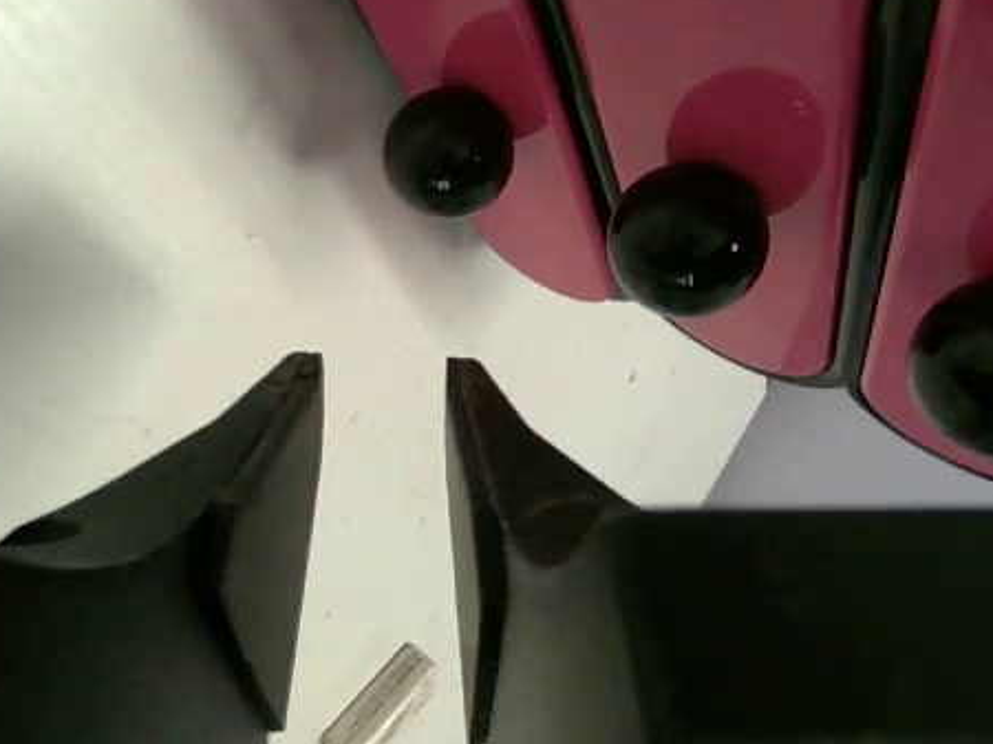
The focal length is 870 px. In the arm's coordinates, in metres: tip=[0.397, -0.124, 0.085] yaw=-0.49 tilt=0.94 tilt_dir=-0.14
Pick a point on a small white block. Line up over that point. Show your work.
Small white block: pixel (378, 711)
Where the gripper would land: (132, 242)
Error right in the picture ≈ 0.062 m
Error up in the picture ≈ -0.264 m
Picture right, in the arm's axes = (cos(yaw), sin(yaw)) = (cos(-0.49), sin(-0.49)) = (0.882, -0.471)
Picture up, in the arm's axes = (-sin(yaw), cos(yaw)) = (0.471, 0.882)
Move = error right × picture right + error up × picture up = 0.062 × (0.882, -0.471) + (-0.264) × (0.471, 0.882) = (-0.070, -0.262) m
Target = tip + move = (0.397, -0.124) + (-0.070, -0.262) = (0.327, -0.386) m
Length of the move = √((-0.070)² + (-0.262)²) = 0.271 m
Lined up already (within 0.02 m)? 0.271 ≥ 0.02, so no
